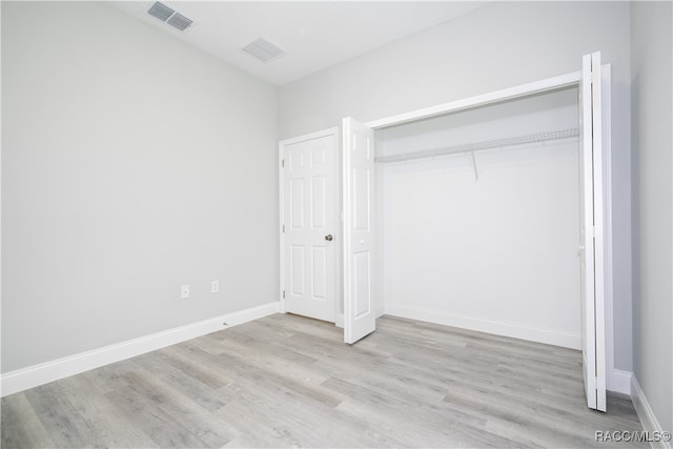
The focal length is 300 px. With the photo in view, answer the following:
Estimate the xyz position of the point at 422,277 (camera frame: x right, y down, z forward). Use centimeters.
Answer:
(102, 63, 360)

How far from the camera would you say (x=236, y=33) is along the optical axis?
2967 mm

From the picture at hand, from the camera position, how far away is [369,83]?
10.9ft

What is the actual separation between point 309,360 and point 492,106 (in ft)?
10.1

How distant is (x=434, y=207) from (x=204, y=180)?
260cm

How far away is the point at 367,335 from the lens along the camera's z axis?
123 inches

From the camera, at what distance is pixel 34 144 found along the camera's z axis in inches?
86.5

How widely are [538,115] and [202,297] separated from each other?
384 cm

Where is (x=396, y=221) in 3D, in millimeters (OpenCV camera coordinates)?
(765, -40, 3816)

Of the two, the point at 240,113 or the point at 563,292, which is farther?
the point at 240,113

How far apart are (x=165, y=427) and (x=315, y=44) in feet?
11.4

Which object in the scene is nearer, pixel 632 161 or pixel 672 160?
pixel 672 160

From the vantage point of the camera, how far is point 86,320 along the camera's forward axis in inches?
95.5

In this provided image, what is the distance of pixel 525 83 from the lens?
2420 mm

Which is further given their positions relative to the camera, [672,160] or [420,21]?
[420,21]

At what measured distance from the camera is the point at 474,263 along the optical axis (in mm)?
3246

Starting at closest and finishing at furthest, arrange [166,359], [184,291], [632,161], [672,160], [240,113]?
[672,160] → [632,161] → [166,359] → [184,291] → [240,113]

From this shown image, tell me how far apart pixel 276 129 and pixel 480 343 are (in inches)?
138

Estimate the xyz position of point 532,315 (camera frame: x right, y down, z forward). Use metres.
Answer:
(1.89, 0.88, 2.90)

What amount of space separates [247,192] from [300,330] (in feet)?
5.75

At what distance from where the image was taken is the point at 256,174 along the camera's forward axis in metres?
3.83

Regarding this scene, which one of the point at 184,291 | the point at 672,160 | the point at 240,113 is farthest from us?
the point at 240,113

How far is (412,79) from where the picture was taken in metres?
3.01
